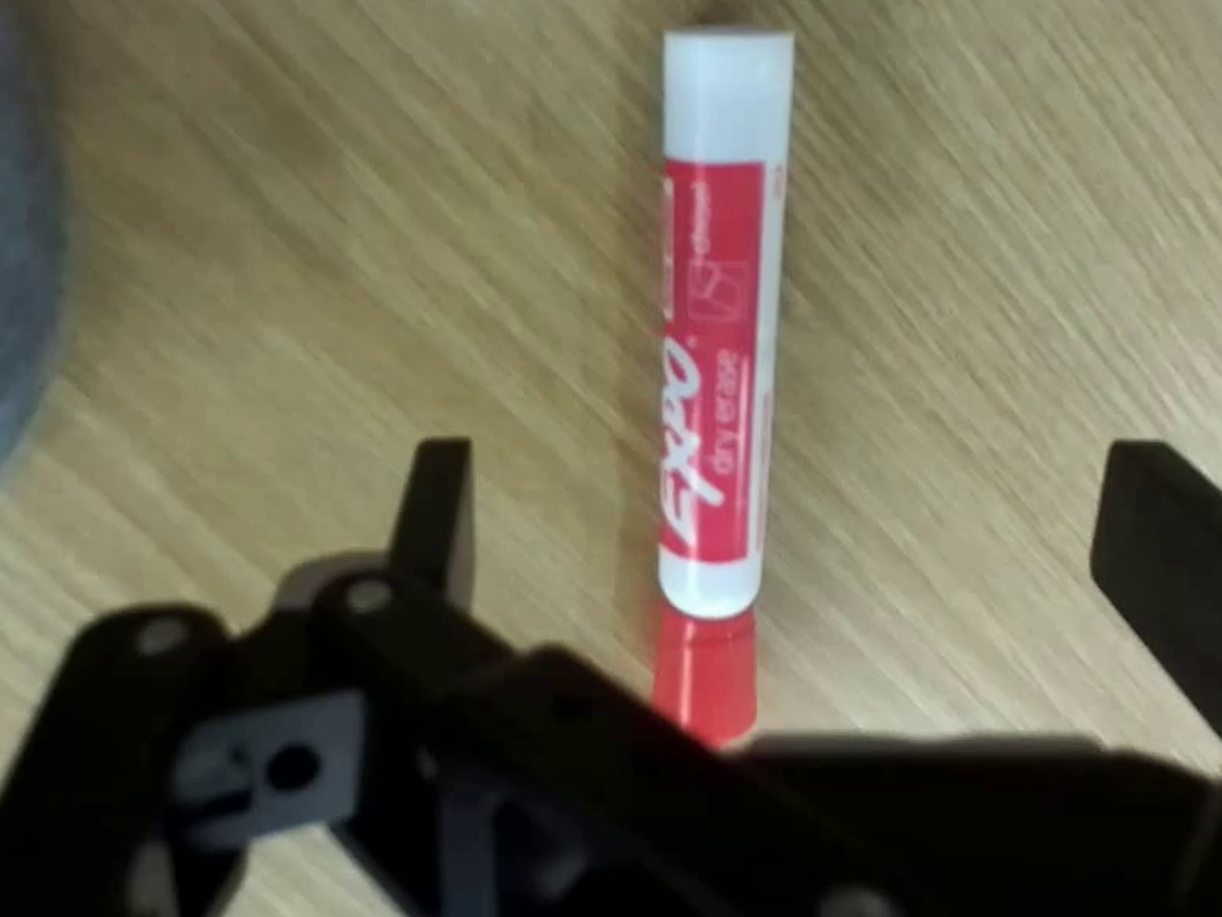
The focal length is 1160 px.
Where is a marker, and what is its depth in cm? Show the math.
Pixel: (715, 366)
Endpoints: (663, 385), (772, 387)
Size in pixels = √((772 − 663)² + (387 − 385)²) = 109 px
True size ≈ 1.6 cm
Depth = focal length × true size / size in pixels = 1160 × 1.6 / 109 = 17.0 cm
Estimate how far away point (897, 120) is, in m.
0.179
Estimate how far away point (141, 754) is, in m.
0.091
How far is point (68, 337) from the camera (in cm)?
17.7
